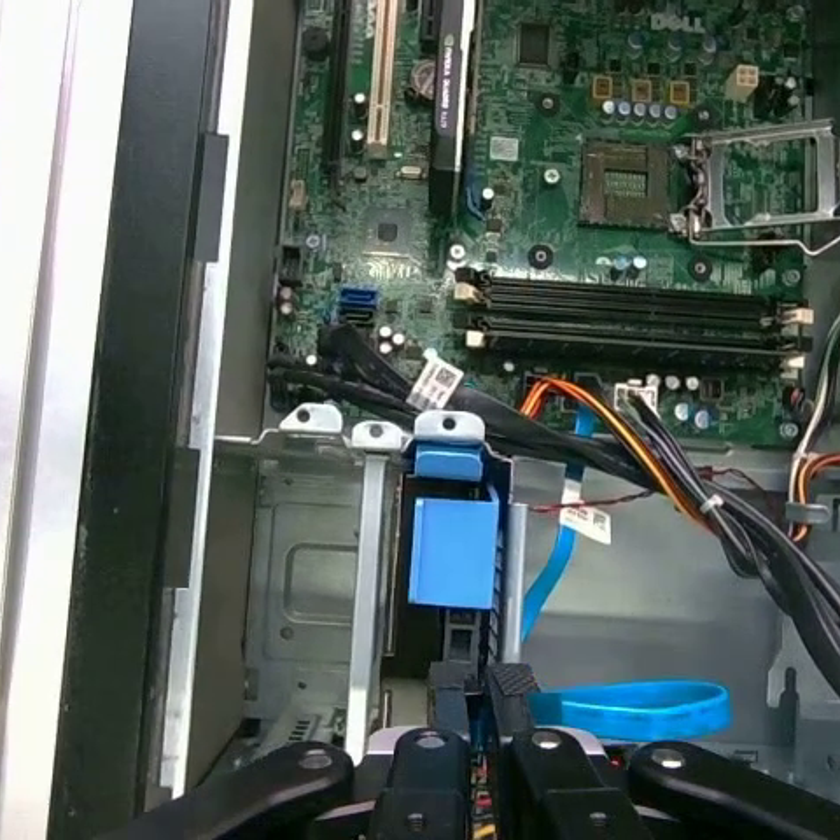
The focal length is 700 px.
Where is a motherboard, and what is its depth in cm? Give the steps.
Pixel: (538, 188)
Endpoints: (288, 172), (797, 226)
Span in the image = sqrt((797 - 288)^2 + (226 - 172)^2) = 512 px
True span: about 23.3 cm
Distance = focal length * true span / span in the image = 700 * 23.3 / 512 = 31.9 cm
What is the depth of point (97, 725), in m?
0.149
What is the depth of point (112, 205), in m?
0.158
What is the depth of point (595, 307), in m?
0.310
